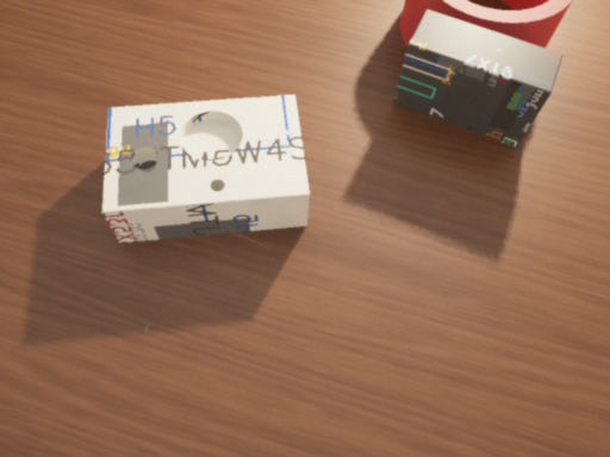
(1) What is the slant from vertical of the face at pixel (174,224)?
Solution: Around 0 deg
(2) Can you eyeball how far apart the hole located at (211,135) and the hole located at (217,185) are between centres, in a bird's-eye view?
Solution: Around 3.0 centimetres
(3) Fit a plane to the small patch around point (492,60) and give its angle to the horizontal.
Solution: Around 0 deg
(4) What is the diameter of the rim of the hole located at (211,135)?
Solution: Around 3.1 centimetres
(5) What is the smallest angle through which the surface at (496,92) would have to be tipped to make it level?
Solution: Around 90 deg
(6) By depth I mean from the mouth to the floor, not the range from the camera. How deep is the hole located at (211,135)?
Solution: Around 0.6 centimetres
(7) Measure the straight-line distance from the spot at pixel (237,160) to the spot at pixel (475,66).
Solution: Around 13.1 centimetres
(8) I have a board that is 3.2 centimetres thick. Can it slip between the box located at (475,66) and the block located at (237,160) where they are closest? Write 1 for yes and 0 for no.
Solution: 1
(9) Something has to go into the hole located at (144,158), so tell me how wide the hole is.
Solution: Around 1.3 centimetres
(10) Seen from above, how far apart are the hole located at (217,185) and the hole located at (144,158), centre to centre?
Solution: Around 3.9 centimetres
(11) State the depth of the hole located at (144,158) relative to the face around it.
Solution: Around 1.2 centimetres
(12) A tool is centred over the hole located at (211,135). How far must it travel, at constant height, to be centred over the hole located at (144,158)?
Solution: Around 3.4 centimetres
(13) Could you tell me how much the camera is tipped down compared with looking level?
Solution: Around 62 deg
